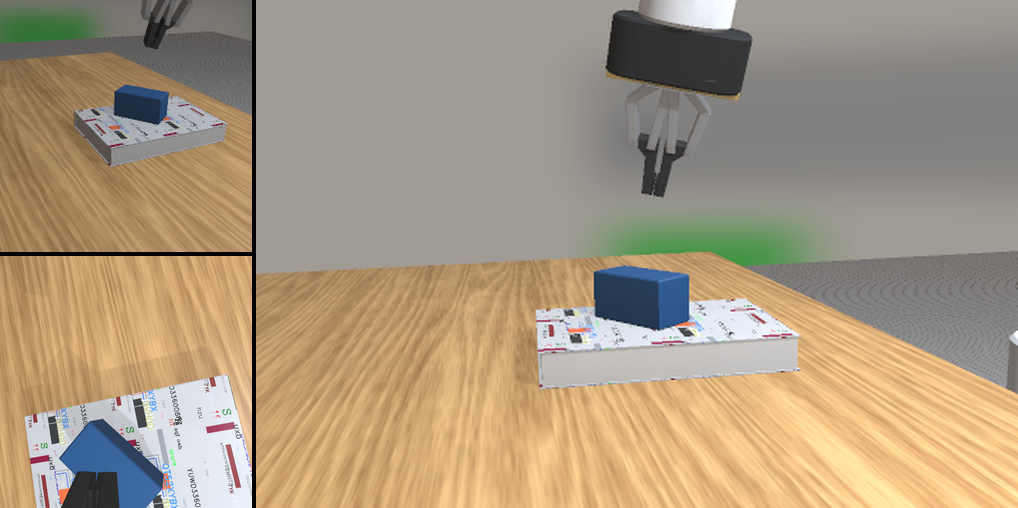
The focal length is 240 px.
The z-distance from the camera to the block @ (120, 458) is 0.179 m.
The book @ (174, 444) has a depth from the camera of 0.212 m.
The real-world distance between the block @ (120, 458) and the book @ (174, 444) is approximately 0.057 m.
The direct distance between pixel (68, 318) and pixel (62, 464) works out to 0.157 m.
